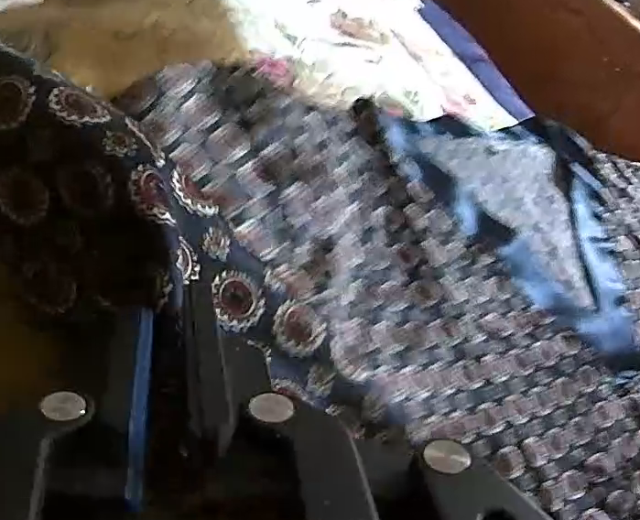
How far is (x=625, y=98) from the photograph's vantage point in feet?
4.60

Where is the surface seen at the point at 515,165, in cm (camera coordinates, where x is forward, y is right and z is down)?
(38.6, 14.2, -6.1)

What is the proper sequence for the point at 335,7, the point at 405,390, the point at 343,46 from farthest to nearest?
the point at 335,7 → the point at 343,46 → the point at 405,390

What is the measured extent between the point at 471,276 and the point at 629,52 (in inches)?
57.61

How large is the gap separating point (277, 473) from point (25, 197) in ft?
0.31

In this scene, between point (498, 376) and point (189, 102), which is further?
point (498, 376)

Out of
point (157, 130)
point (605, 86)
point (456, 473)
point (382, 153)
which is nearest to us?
point (456, 473)

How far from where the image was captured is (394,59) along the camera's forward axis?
3.505ft

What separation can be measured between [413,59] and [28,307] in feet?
3.60

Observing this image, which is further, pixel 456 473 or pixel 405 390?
pixel 405 390

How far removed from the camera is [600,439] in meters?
0.25

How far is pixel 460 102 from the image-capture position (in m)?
1.05

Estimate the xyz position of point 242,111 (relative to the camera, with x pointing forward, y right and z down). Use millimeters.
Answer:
(209, -29, -56)

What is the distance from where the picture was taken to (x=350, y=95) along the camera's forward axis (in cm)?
90.2

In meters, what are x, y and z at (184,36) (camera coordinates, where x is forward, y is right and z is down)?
(0.234, -0.058, -0.100)

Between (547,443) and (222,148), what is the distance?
0.19 metres

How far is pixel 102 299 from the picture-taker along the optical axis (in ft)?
0.41

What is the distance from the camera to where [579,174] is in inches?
16.11

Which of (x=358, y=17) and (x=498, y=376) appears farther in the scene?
(x=358, y=17)

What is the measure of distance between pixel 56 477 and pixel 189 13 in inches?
9.35

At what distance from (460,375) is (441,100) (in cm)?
87.1

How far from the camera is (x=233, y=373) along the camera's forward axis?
9.6 cm

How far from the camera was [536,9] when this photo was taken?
1618 mm
